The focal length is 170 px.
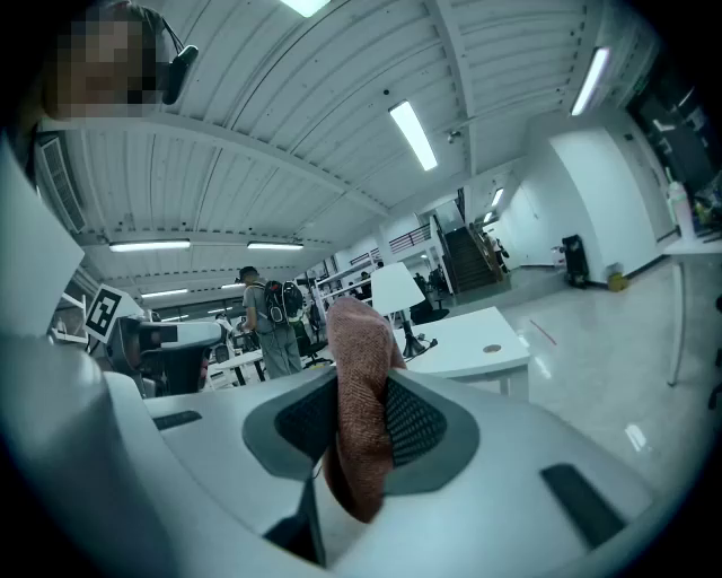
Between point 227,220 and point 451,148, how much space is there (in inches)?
156.26

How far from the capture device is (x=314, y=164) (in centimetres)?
199.2

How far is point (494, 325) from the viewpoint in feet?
2.040

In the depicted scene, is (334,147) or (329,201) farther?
(329,201)

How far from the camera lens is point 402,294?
616mm

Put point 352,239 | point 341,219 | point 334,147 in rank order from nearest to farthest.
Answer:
1. point 334,147
2. point 341,219
3. point 352,239

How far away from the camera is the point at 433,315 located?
2673 millimetres

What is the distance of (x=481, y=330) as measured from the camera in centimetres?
64.5

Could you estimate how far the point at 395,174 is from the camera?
267.0 centimetres

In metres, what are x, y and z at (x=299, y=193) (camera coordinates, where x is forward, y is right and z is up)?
(2.500, -1.020, 1.479)

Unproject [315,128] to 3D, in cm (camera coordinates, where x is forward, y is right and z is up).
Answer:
(145.4, -51.6, 172.3)

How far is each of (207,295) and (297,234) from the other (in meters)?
3.503

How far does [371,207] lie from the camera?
3203 mm

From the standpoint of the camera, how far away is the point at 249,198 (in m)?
2.149

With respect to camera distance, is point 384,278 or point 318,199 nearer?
point 384,278

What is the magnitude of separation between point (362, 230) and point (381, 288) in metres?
3.935

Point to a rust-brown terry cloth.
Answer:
(359, 340)

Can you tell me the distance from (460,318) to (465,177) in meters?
3.476
